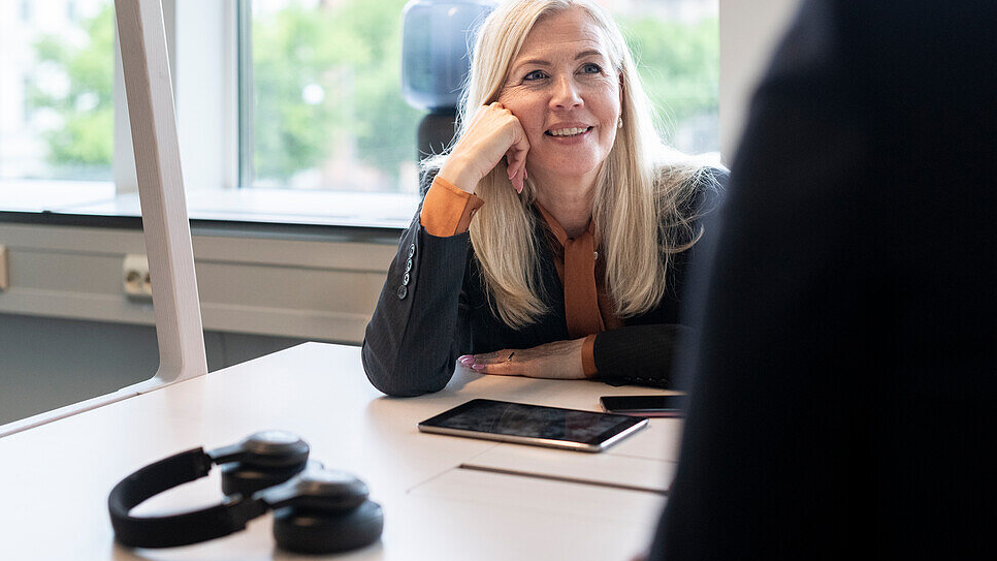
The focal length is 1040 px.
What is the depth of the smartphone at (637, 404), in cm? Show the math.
Edges: (602, 406), (684, 405)
Actual size across the view: about 10.1 cm
Apparent size = sqrt((684 - 602)^2 + (406 - 405)^2) = 82 px
Depth = focal length * actual size / apparent size = 1040 * 10.1 / 82 = 128.1 cm
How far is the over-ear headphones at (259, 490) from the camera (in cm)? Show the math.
Edges: (107, 499), (381, 507)
Actual size across the view: about 21.9 cm
Apparent size = sqrt((381 - 107)^2 + (507 - 499)^2) = 274 px
Depth = focal length * actual size / apparent size = 1040 * 21.9 / 274 = 83.1 cm
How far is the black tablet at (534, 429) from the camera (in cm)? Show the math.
Edges: (418, 429), (648, 420)
Actual size across the view: about 26.2 cm
Apparent size = sqrt((648 - 418)^2 + (429 - 420)^2) = 230 px
Depth = focal length * actual size / apparent size = 1040 * 26.2 / 230 = 118.5 cm
